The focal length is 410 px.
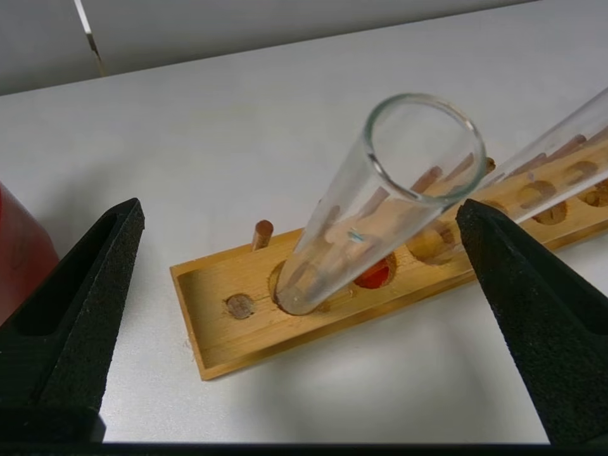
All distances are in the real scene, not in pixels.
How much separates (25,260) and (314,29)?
271mm

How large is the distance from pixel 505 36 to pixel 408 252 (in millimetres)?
302

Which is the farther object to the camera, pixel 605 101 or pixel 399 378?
pixel 399 378

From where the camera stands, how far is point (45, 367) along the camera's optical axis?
2.54 inches

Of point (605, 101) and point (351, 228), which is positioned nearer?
point (351, 228)

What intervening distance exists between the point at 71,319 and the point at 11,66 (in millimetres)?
264

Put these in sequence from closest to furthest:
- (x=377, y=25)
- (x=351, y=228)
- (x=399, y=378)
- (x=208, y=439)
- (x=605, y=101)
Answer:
(x=351, y=228) < (x=605, y=101) < (x=208, y=439) < (x=399, y=378) < (x=377, y=25)

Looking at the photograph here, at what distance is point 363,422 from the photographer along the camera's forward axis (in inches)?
8.68

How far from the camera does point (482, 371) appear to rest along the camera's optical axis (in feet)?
0.802

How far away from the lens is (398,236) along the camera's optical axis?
7.3 cm

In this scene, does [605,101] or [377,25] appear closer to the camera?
[605,101]

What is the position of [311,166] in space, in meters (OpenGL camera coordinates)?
(0.005, 0.042, -0.279)

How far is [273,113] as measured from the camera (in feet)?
0.956

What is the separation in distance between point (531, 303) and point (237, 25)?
27.9cm

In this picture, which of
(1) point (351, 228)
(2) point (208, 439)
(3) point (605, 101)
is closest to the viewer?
(1) point (351, 228)

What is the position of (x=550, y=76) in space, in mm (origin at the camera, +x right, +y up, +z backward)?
(205, 127, -358)

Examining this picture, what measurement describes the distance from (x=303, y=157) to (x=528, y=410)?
0.201 meters

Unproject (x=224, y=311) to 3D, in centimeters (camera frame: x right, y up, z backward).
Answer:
(-2.8, -2.9, -14.3)

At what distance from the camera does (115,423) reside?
0.197m

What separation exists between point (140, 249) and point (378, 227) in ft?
0.645

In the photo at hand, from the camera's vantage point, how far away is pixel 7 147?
24.4 centimetres

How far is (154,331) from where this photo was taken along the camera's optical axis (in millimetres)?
217

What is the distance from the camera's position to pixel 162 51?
0.949 feet
